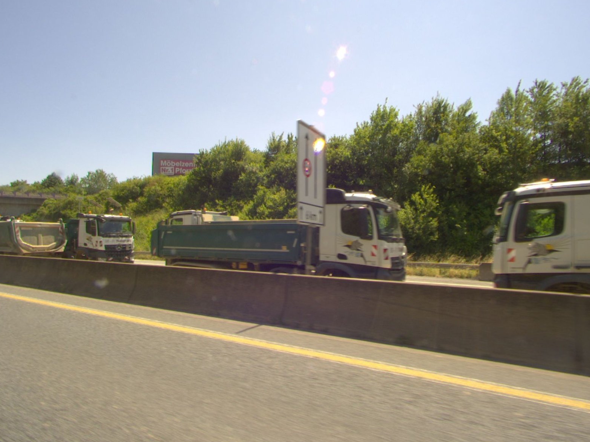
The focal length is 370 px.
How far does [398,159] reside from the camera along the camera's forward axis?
34196mm

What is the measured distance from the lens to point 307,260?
11034mm

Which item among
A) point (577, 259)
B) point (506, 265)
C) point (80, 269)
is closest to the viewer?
point (577, 259)

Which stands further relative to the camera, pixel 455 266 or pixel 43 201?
pixel 43 201

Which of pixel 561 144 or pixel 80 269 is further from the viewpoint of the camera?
pixel 561 144

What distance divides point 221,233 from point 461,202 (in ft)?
76.1

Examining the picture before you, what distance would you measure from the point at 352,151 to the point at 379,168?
4.80 m

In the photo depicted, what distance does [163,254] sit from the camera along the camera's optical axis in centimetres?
1335

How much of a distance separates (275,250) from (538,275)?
21.4 ft

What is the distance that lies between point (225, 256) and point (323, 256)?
11.2 feet

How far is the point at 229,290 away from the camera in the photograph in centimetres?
695

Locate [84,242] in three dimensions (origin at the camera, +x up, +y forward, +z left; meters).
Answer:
(-1.12, 19.91, 11.50)

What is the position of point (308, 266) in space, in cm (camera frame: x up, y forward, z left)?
(-146, 1217, -44)

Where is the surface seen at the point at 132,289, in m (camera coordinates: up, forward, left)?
(-1.50, 8.25, 3.67)

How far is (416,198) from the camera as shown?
28.2 meters

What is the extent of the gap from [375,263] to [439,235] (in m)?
19.7

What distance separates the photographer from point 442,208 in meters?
27.2

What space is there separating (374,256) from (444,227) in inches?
745

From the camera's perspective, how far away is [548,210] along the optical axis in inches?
312

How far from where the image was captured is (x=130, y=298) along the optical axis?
26.7 ft

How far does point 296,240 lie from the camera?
1061 cm

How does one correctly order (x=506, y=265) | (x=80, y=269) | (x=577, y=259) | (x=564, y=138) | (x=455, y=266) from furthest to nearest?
(x=564, y=138) > (x=455, y=266) > (x=80, y=269) > (x=506, y=265) > (x=577, y=259)

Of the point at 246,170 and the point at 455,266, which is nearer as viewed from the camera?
the point at 455,266
